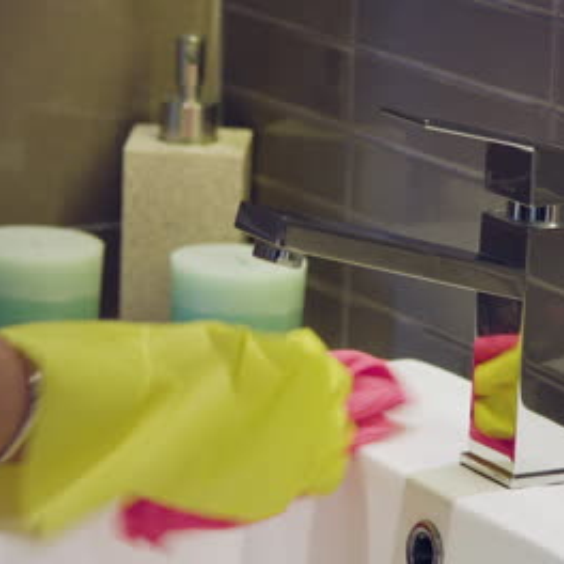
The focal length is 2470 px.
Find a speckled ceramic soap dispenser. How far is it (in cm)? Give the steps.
Pixel: (178, 186)
Opposite edges: (142, 319), (204, 41)
Apparent size = sqrt((204 - 142)**2 + (319 - 41)**2) = 285 px
Physical size ~ 16.0 cm
Distance = focal length * physical size / apparent size = 2470 * 16.0 / 285 = 138.7 cm
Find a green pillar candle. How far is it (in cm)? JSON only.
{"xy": [30, 274], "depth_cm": 133.9}
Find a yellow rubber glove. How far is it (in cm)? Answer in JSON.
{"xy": [167, 426], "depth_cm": 92.3}
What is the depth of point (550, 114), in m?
1.213
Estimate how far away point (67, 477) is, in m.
0.908
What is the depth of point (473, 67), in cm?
126.1
